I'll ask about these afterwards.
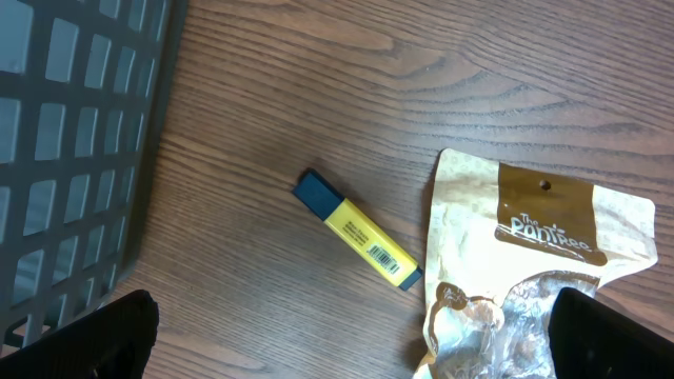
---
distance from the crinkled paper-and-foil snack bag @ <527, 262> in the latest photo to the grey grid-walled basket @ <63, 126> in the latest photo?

Close to 27.4 centimetres.

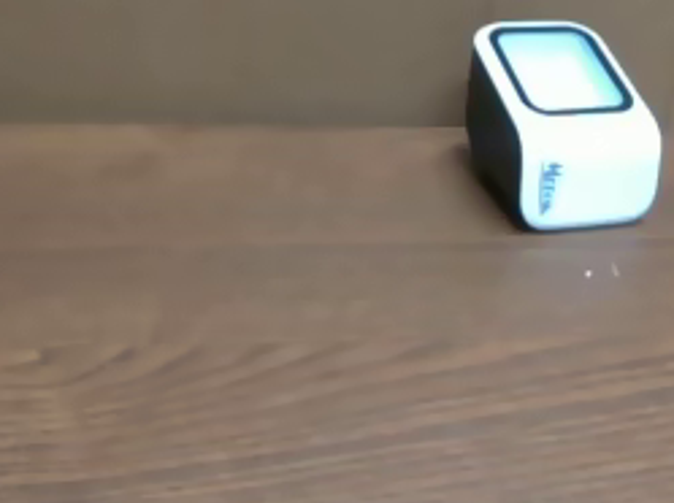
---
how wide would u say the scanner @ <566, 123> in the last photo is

The scanner @ <566, 123> in the last photo: about 11.7 centimetres.

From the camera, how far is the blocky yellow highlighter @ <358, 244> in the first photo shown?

I'd say 25.5 centimetres.

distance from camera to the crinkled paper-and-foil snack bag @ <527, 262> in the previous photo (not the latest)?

The camera is 22.8 centimetres from the crinkled paper-and-foil snack bag @ <527, 262> in the previous photo (not the latest).

